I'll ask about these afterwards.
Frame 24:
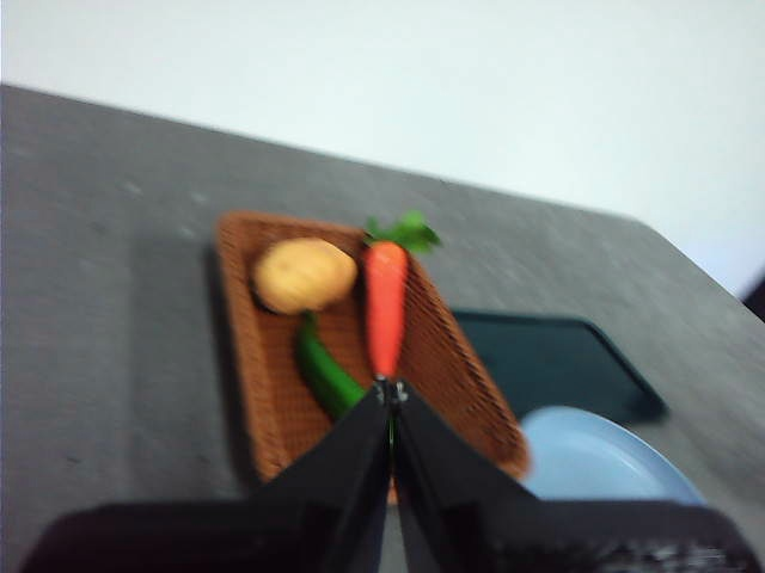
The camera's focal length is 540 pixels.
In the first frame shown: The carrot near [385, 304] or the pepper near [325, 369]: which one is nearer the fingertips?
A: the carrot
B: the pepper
B
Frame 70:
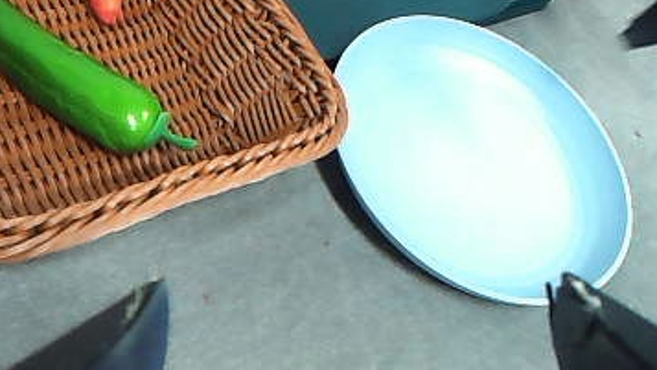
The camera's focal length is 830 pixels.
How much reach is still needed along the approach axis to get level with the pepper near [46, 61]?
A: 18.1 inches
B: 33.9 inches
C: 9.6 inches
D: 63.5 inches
C
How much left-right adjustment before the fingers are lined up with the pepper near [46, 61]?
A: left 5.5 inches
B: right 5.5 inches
A
